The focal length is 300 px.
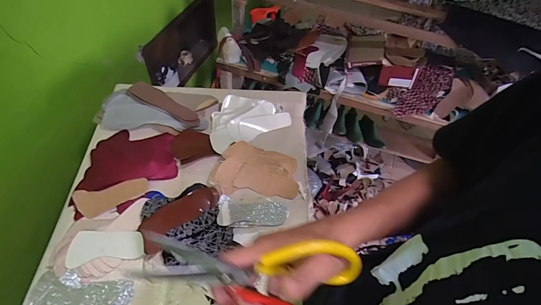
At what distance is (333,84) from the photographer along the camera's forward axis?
1.188 m

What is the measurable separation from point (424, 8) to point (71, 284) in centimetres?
138.1

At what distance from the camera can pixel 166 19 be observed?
4.348 feet

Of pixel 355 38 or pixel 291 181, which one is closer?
pixel 291 181

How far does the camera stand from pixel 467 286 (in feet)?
0.721

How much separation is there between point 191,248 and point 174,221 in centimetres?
7.8

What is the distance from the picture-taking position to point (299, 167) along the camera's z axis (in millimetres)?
828

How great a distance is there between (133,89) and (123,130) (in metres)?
0.133

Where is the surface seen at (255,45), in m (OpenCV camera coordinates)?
(-0.060, -0.436, 1.229)

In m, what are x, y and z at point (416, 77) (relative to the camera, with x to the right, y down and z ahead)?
(0.565, -0.289, 1.161)

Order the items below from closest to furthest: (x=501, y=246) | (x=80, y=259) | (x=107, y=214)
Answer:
(x=501, y=246)
(x=80, y=259)
(x=107, y=214)

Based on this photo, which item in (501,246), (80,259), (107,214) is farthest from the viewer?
(107,214)

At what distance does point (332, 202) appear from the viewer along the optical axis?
1.623 m

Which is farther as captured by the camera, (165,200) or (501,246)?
(165,200)

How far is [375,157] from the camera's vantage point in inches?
72.61

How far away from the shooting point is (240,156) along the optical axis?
0.800m

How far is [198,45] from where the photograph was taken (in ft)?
5.674

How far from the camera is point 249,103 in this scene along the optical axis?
3.013 ft

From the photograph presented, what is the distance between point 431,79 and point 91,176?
1212 millimetres

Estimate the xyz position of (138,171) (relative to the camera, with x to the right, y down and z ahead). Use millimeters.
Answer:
(-337, 48, 770)

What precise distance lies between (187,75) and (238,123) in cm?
96.5

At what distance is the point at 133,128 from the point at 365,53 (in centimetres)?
91.7
